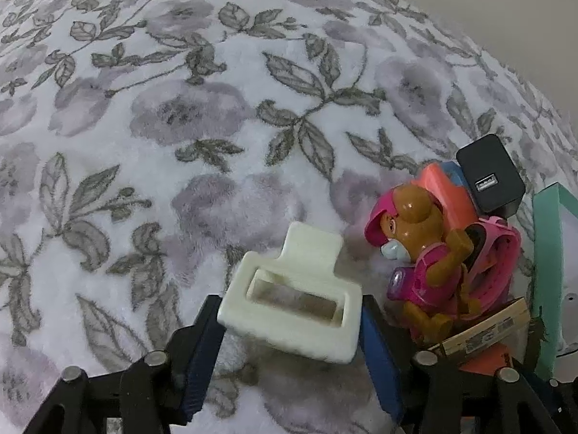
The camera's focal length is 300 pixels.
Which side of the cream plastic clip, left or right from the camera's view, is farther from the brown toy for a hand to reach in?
Left.
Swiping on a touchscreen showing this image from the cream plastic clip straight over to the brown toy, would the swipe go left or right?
Right.
